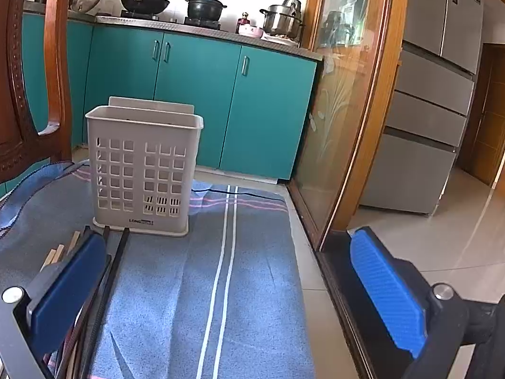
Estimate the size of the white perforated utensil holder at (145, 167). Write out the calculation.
True size ≈ 18.7 cm
Edges: (131, 230), (147, 100)
Size in the image = √((147 - 131)² + (230 - 100)²) = 131 px
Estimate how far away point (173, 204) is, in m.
0.386
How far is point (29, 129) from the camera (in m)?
0.365
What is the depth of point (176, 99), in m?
1.571
